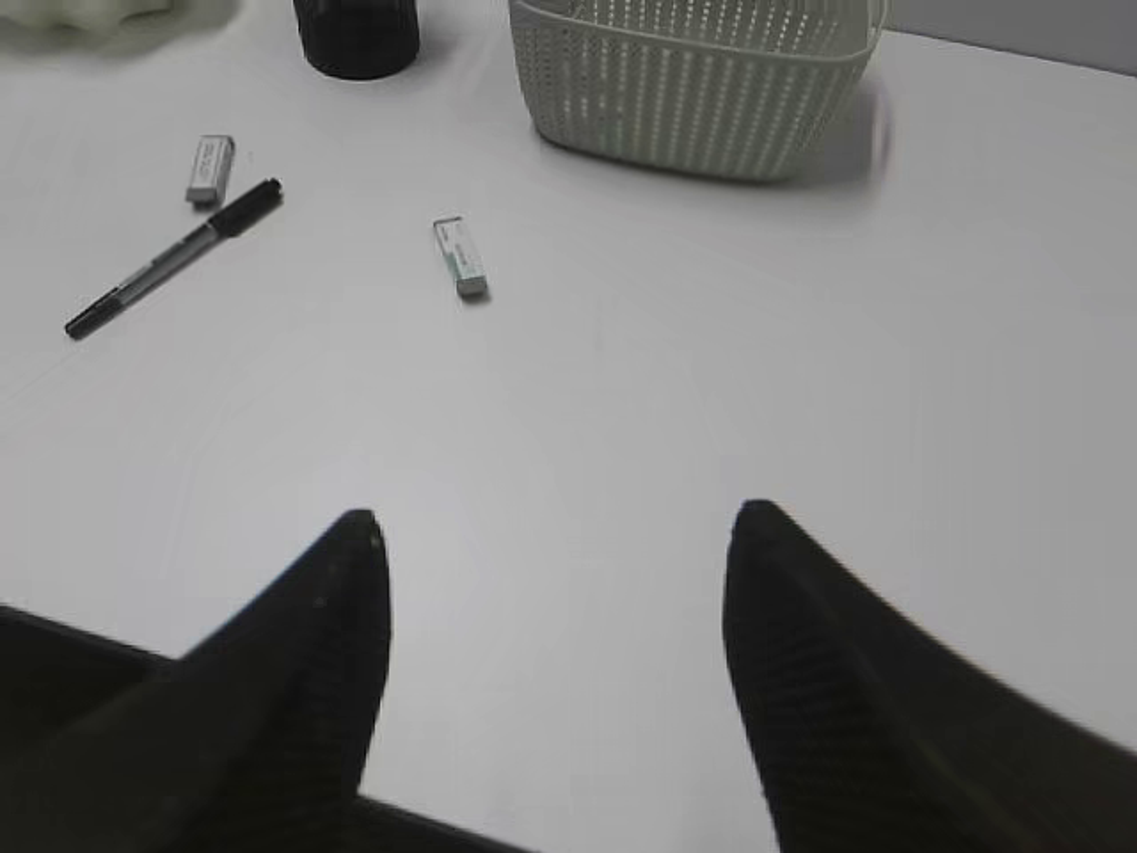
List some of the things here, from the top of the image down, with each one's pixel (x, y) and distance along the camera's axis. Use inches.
- black cylindrical cup: [347, 39]; 21.9 in
- gray plastic basket: [732, 89]; 18.4 in
- small white eraser: [214, 159]; 19.6 in
- black marker pen: [240, 215]; 18.8 in
- small white eraser: [462, 258]; 18.3 in

